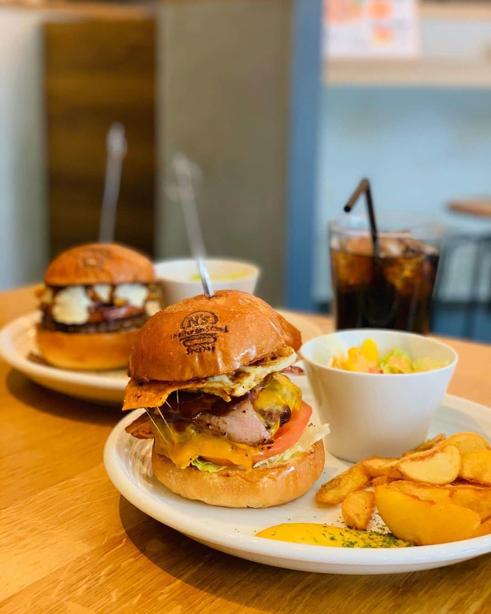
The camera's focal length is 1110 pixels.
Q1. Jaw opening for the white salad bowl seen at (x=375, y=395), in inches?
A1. 3.4 in

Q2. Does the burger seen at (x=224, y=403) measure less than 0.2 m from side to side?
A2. yes

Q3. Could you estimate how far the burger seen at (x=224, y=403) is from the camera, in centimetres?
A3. 66.6 cm

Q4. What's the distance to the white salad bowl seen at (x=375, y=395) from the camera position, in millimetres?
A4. 706 mm

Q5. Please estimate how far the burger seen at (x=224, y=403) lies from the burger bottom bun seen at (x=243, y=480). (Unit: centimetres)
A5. 5.0 cm

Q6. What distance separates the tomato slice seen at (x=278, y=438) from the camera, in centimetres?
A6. 66.4 cm

